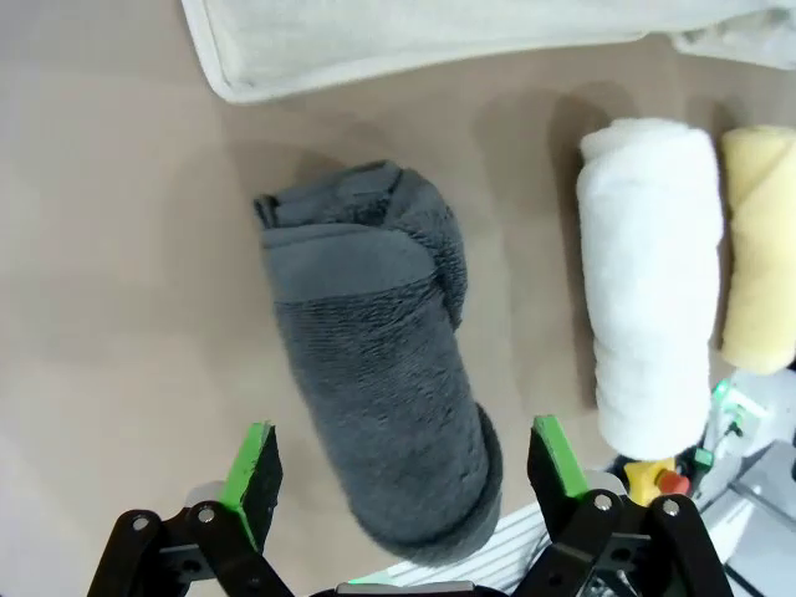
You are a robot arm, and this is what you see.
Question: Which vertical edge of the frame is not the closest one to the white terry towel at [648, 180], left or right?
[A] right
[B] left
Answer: B

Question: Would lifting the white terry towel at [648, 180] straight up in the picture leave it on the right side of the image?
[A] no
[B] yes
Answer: B

